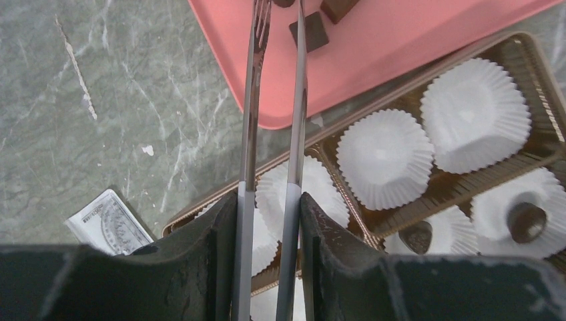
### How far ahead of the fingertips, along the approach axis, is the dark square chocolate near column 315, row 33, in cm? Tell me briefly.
Approx. 15.1 cm.

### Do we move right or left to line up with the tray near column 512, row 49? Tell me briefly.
Right for the tray near column 512, row 49.

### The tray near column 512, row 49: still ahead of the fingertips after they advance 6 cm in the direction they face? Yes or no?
Yes.

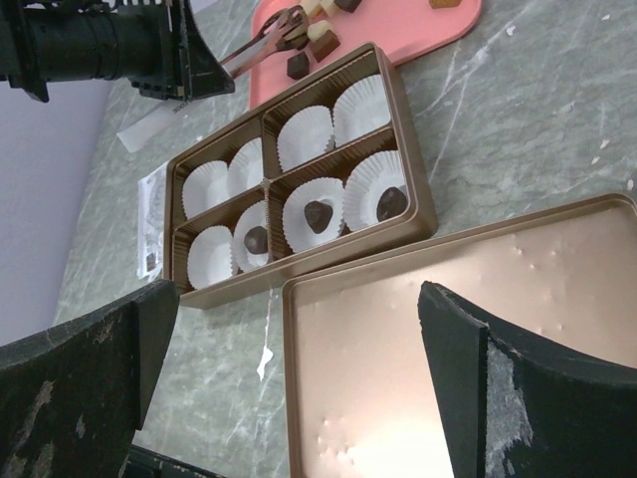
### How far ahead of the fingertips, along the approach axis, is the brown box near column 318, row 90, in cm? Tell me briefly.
Approx. 35.5 cm.

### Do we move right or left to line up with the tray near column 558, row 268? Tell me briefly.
Right for the tray near column 558, row 268.

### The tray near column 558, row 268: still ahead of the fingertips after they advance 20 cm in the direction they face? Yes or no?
No.

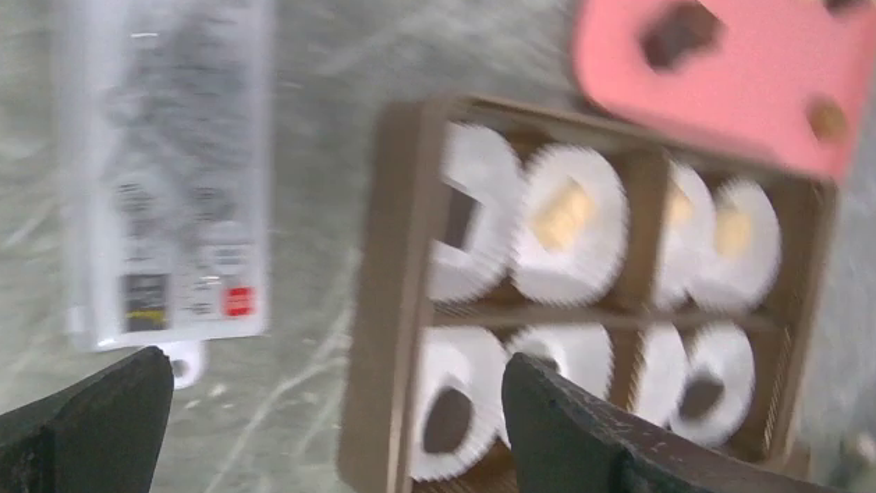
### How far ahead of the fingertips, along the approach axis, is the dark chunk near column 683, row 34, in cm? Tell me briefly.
Approx. 26.2 cm.

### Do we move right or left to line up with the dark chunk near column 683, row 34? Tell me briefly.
Right for the dark chunk near column 683, row 34.

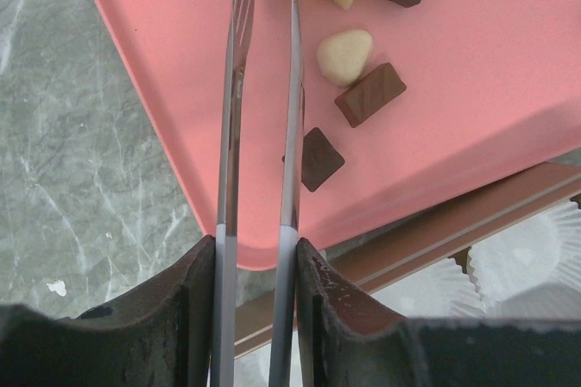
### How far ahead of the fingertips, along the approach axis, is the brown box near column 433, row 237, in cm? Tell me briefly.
Approx. 2.8 cm.

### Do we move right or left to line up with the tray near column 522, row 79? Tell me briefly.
Right for the tray near column 522, row 79.

